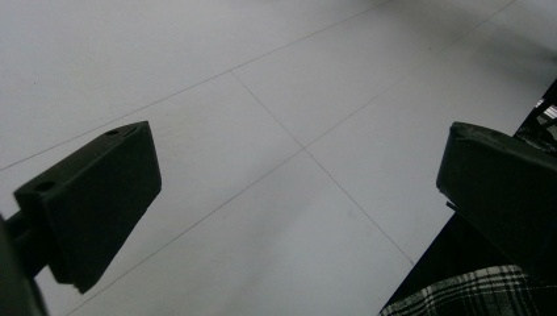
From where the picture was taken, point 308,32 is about 29 centimetres away.
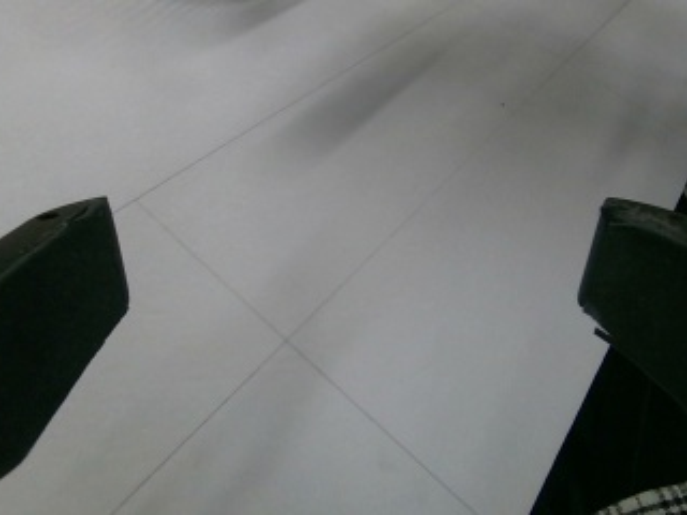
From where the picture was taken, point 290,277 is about 20 centimetres away.
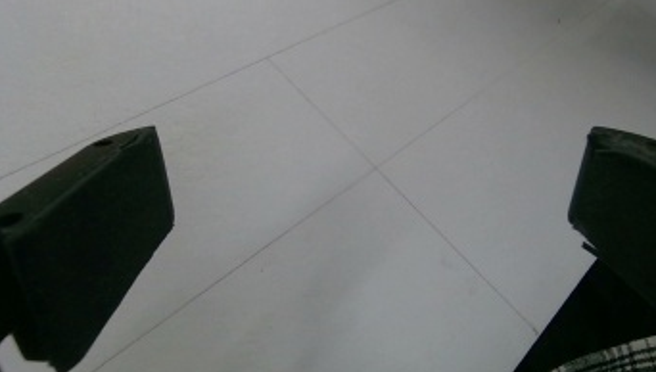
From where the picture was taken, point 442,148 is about 23 centimetres away.
